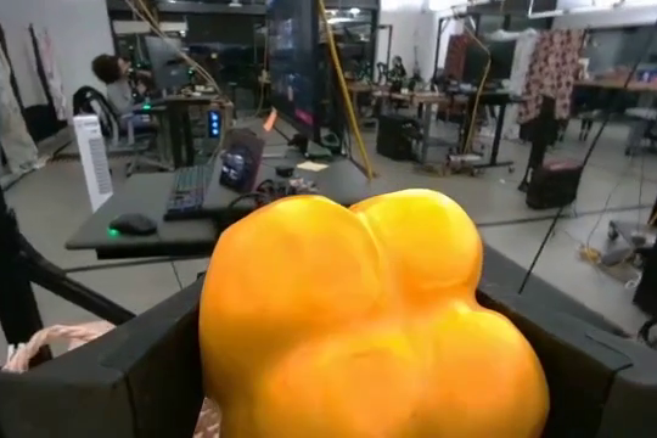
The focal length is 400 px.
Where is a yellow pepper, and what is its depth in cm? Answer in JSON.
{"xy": [366, 321], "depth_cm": 7.4}
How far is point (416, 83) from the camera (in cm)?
538.0
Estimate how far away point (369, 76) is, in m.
5.59
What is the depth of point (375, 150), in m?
5.67
